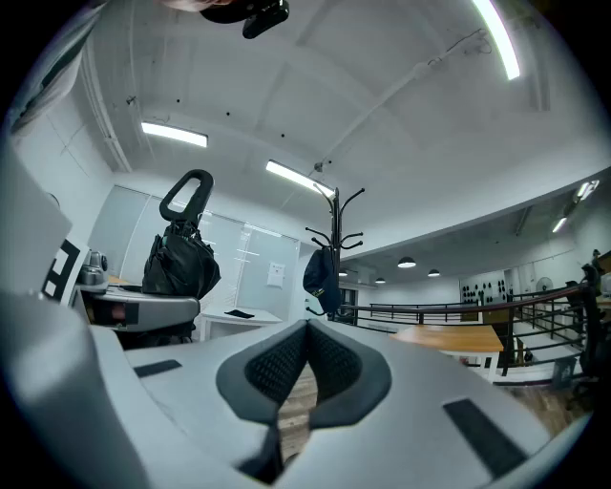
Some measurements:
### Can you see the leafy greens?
No

### At which pixel can you see the coat rack, and how far away, in m?
x=334, y=251, 0.7 m

